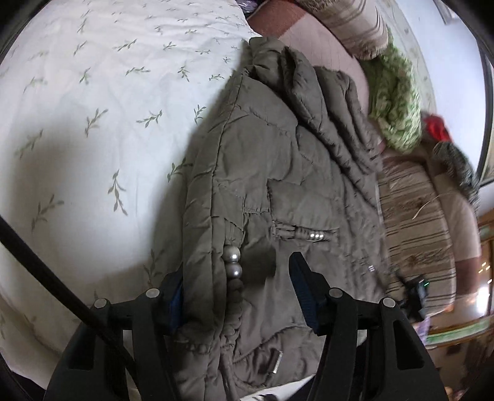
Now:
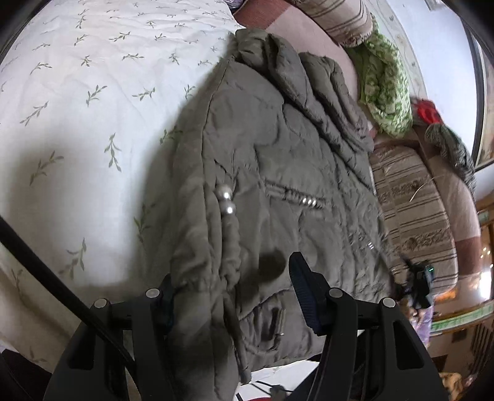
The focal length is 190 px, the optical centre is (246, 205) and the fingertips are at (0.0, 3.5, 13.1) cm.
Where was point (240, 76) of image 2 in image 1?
[253, 97]
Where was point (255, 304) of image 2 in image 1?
[257, 345]
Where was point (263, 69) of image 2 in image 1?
[278, 87]
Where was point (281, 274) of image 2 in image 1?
[284, 312]
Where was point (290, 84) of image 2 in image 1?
[305, 106]
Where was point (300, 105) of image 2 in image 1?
[314, 128]
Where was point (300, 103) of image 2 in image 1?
[314, 126]
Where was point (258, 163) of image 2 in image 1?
[270, 202]
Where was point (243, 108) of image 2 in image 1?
[256, 139]
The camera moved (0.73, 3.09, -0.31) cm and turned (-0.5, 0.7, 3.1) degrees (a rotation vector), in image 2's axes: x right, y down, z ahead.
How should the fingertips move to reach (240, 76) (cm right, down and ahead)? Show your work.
In image 1: (253, 97)
Lens distortion: too large to triangulate
Depth by eye ≈ 17.5 cm
Right of the camera ≈ -0.7 cm
Down from the camera ≈ -14.3 cm
From the fingertips = (right, down, depth) − fingertips = (-0.7, -14.3, 17.5) − (0.0, 3.5, 13.1) = (-0.7, -17.8, 4.4) cm
If I closed now, would that point be between the fingertips? no
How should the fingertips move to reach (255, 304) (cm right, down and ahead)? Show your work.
In image 1: (257, 345)
Lens distortion: too large to triangulate
Depth by eye ≈ 10.6 cm
Right of the camera ≈ 0.6 cm
Down from the camera ≈ 6.1 cm
From the fingertips = (right, down, depth) − fingertips = (0.6, 6.1, 10.6) − (0.0, 3.5, 13.1) = (0.6, 2.6, -2.5) cm
If I closed now, would that point be between the fingertips? no
